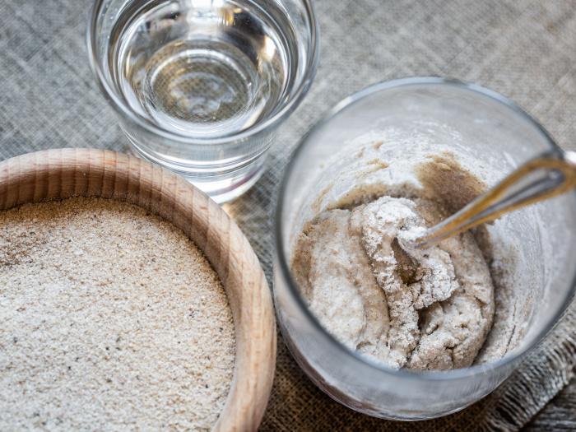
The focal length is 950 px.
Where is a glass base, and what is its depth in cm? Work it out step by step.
Position in the image: (218, 180)
Edges: (126, 150), (254, 182)
Size in pixels = √((254 − 126)² + (182 − 150)²) = 132 px
Real size ≈ 4.8 cm
Depth = focal length × real size / size in pixels = 950 × 4.8 / 132 = 34.5 cm
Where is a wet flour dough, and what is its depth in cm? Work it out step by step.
Position in the image: (396, 285)
Edges: (302, 233), (486, 335)
Size in pixels = √((486 − 302)² + (335 − 233)²) = 210 px
Real size ≈ 7.0 cm
Depth = focal length × real size / size in pixels = 950 × 7.0 / 210 = 31.7 cm
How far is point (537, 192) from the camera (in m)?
0.262
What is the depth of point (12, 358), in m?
0.297
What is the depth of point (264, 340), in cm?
29.6
